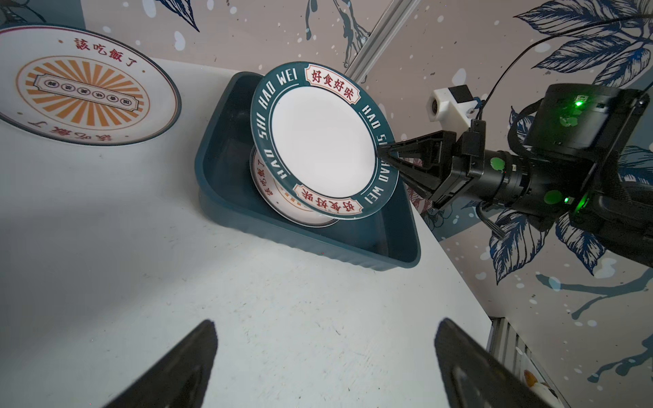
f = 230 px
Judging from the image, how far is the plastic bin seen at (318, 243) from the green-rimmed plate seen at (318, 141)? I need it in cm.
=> 11.6cm
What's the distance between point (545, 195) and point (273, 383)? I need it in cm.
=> 33.8cm
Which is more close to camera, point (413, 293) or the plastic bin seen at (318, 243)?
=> The plastic bin seen at (318, 243)
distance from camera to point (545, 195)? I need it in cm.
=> 23.8cm
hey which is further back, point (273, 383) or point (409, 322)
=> Point (409, 322)
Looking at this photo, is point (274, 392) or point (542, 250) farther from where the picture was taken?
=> Point (542, 250)
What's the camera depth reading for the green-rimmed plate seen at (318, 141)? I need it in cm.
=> 26.0cm
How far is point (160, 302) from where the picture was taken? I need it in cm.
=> 22.2cm
